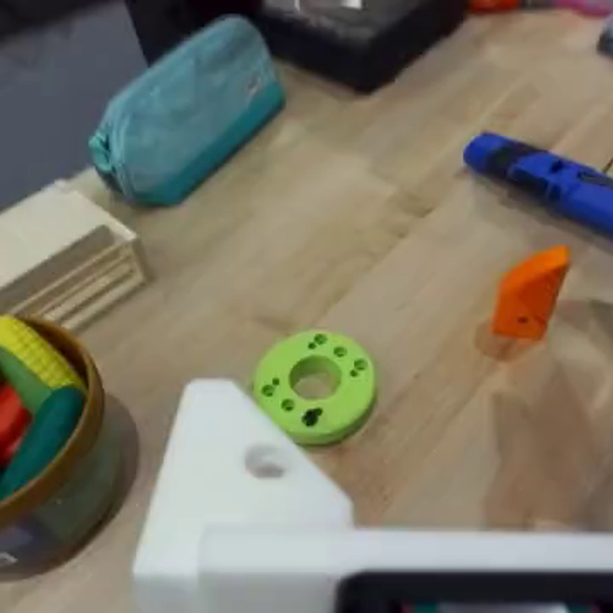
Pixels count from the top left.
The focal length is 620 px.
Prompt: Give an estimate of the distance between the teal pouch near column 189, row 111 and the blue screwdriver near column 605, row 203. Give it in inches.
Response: 15.3 inches.

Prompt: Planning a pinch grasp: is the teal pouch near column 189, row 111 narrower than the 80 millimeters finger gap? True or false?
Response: False.

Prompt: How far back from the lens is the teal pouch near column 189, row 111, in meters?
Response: 0.587 meters.

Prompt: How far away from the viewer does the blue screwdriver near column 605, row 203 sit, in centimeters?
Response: 53.3 centimeters.

